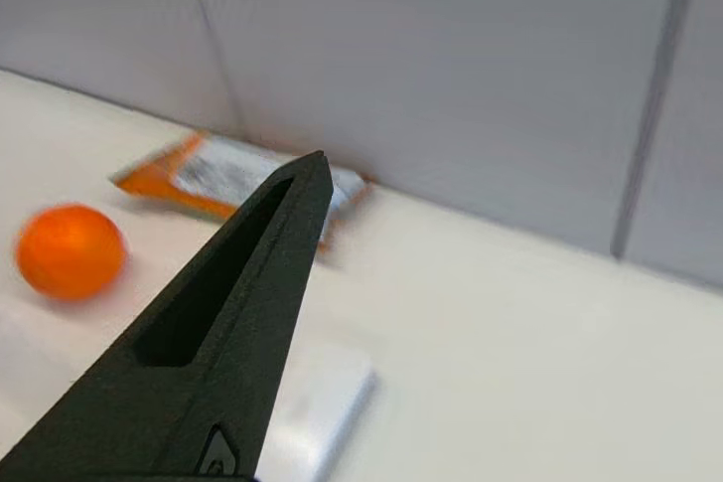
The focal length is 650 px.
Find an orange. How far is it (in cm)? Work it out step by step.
Position in the image: (71, 248)
Edges: (33, 288), (104, 217)
Size in the image = sqrt((104 - 33)^2 + (288 - 217)^2) = 100 px
Real size: about 8.4 cm
Depth = focal length * real size / size in the image = 650 * 8.4 / 100 = 54.6 cm
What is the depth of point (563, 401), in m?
0.553
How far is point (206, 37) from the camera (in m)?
0.608
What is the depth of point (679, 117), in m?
0.493
